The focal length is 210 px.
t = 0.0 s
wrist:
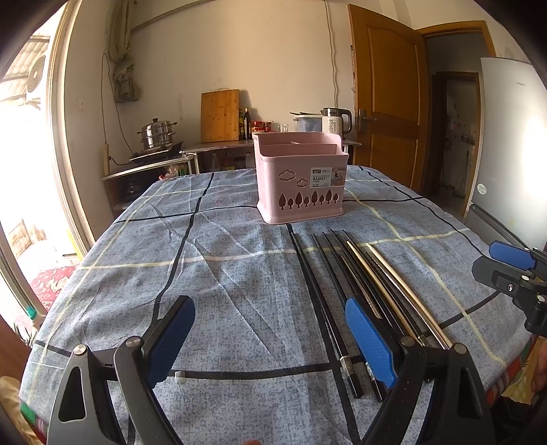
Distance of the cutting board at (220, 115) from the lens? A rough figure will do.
1.41 m.
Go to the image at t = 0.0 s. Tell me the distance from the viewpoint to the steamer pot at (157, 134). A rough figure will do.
1.18 m.
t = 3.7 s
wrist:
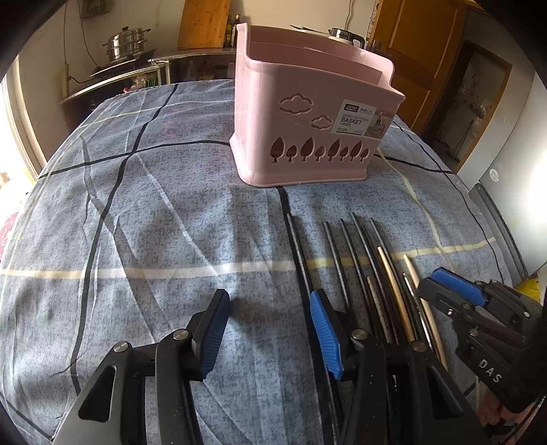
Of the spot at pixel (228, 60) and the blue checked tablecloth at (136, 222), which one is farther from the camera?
The spot at pixel (228, 60).
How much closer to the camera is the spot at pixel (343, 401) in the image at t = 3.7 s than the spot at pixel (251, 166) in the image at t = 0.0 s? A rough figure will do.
1.49 m.
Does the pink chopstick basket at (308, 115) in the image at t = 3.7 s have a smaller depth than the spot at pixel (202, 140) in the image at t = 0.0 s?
Yes.
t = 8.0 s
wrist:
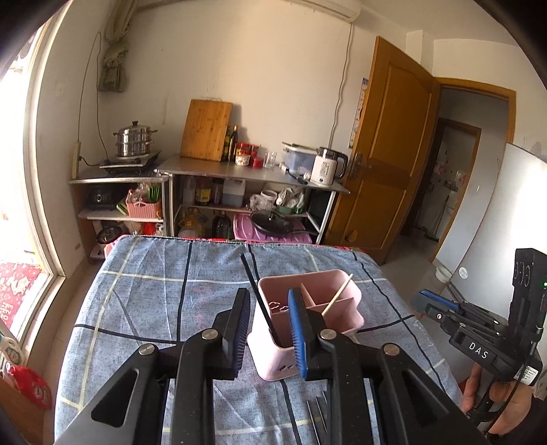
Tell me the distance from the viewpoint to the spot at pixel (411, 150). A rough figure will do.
1.31 m.
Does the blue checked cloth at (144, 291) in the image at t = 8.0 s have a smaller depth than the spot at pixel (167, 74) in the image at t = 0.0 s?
Yes.
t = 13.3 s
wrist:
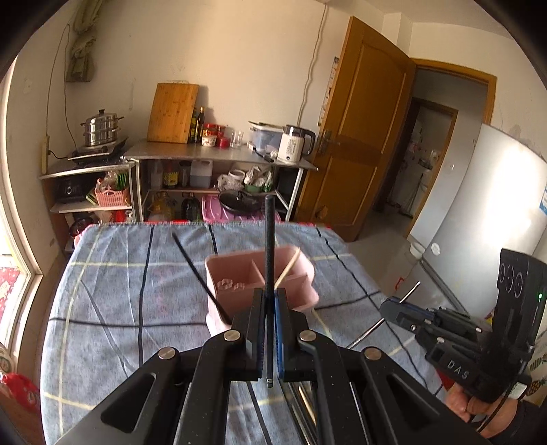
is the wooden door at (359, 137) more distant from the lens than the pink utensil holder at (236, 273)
Yes.
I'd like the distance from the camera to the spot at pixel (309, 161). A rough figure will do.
1.41 m.
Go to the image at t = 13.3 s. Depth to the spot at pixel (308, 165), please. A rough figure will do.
1.31 m.
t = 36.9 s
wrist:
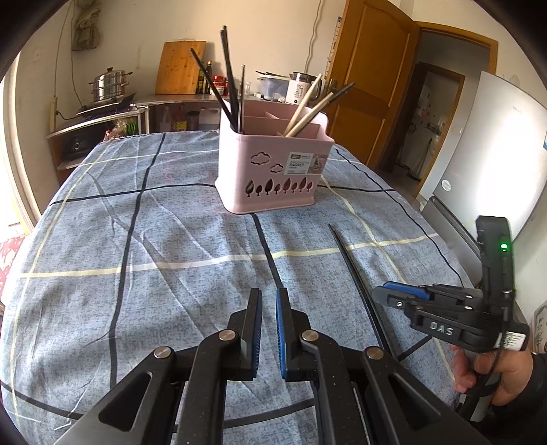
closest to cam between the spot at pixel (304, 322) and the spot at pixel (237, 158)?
The spot at pixel (304, 322).
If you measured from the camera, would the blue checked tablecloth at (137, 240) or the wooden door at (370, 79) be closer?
The blue checked tablecloth.
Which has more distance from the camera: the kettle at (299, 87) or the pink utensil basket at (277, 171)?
The kettle.
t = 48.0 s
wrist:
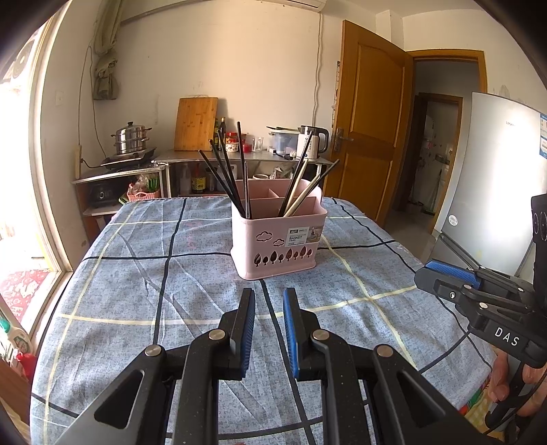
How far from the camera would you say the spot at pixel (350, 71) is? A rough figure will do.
1.09 m.
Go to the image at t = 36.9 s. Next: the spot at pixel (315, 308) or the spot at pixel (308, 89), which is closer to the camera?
The spot at pixel (315, 308).
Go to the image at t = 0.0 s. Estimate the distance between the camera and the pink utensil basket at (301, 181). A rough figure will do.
0.32 m.
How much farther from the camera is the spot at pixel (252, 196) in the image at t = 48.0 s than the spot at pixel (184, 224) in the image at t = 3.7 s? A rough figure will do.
0.22 m.
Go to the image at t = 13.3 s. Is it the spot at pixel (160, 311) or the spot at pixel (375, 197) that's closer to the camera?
The spot at pixel (160, 311).
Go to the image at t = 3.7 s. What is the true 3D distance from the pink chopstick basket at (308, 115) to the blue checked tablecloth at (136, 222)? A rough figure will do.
0.16 m.
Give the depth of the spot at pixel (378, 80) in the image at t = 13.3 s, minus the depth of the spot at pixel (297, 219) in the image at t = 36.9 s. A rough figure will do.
0.78 m.
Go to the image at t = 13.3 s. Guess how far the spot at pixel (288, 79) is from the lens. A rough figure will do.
1.26 m.
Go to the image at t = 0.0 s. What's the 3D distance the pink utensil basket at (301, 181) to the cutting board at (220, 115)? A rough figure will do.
1.48 m.
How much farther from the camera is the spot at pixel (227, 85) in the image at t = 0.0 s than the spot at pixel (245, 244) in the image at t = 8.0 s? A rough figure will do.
0.75 m.
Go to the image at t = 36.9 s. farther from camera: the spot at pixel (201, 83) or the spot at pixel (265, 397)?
The spot at pixel (201, 83).
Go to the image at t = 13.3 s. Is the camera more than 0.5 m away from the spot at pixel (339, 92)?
Yes.
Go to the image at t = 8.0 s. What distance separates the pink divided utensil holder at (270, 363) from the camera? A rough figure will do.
0.25 m.
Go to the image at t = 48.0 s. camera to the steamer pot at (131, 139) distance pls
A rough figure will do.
1.06 m.
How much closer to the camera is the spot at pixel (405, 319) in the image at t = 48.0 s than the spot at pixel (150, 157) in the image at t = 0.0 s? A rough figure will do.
0.88 m.
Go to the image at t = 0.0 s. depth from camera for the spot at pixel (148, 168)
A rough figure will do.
1.14 m.
